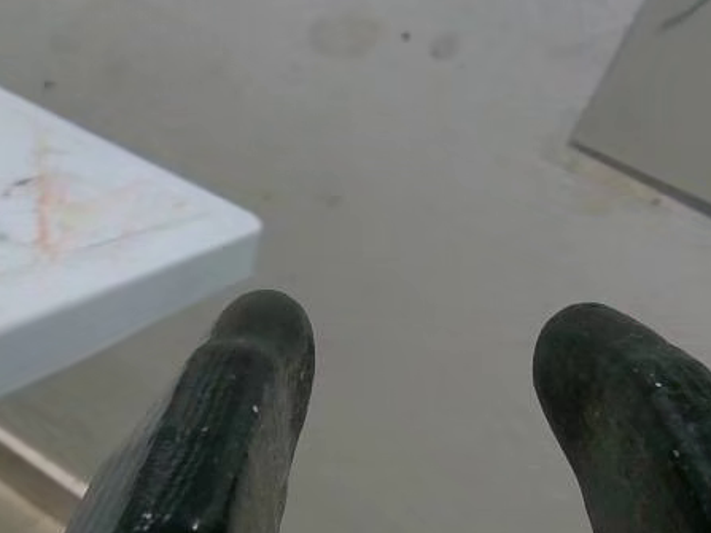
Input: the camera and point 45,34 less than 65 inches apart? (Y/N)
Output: Y
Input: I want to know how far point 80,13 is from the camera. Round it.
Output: 33 inches
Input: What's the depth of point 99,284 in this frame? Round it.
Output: 14 inches
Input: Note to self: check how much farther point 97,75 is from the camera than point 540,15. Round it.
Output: 11 inches
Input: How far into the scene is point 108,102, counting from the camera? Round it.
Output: 33 inches
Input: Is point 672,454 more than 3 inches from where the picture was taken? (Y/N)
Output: N
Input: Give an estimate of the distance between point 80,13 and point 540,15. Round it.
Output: 23 inches
